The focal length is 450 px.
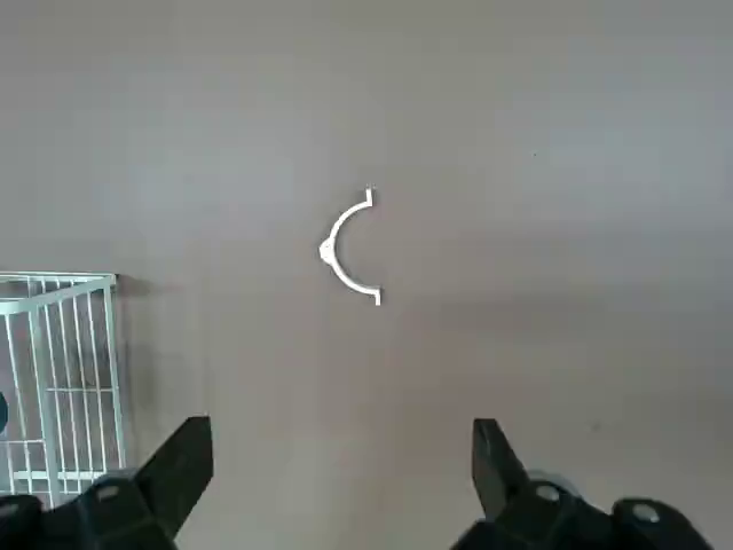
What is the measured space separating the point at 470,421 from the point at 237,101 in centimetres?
53.6

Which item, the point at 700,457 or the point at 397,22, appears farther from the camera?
the point at 700,457

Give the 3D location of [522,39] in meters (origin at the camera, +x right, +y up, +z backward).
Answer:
(0.194, 0.305, -0.555)

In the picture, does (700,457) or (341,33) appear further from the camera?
(700,457)

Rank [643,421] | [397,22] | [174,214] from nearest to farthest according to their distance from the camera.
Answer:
[397,22]
[174,214]
[643,421]

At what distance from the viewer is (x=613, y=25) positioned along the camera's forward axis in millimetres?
552

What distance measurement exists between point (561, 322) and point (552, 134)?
0.826 feet

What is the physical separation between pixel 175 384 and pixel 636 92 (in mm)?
730

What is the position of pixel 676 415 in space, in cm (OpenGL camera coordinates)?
(44.2, -19.2, -63.1)

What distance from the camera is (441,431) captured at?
2.085ft

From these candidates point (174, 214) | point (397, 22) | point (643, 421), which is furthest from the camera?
point (643, 421)

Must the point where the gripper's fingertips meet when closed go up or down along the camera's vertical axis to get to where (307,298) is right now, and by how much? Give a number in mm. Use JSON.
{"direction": "up", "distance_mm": 27}

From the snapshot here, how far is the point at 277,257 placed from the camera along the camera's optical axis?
1.961ft

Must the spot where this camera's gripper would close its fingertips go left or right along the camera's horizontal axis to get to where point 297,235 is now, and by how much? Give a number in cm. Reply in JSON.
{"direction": "left", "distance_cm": 8.7}

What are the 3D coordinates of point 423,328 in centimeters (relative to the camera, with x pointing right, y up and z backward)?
(7.5, -6.5, -61.3)

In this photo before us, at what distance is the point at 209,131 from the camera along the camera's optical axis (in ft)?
1.88

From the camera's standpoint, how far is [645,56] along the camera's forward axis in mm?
558

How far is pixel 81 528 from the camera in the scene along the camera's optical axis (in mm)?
86

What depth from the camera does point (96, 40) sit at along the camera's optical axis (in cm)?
55.6

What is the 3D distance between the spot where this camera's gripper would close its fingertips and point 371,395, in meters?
0.48

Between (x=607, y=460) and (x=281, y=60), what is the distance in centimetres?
71.4

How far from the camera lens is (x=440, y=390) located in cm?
62.6

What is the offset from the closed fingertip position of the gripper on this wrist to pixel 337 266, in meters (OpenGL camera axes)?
(-0.033, 0.071, -0.440)

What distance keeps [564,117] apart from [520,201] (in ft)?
0.39

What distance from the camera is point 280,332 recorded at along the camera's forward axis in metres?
0.61

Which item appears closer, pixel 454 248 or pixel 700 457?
pixel 454 248

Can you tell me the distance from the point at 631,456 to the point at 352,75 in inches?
26.02
